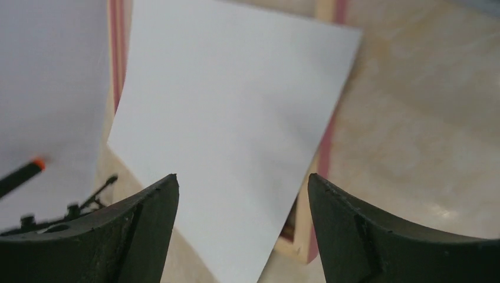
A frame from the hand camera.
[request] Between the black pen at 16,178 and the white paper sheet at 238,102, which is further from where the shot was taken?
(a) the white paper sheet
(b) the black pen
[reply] (b)
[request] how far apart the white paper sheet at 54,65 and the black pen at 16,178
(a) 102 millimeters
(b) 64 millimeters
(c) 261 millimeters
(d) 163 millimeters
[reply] (c)
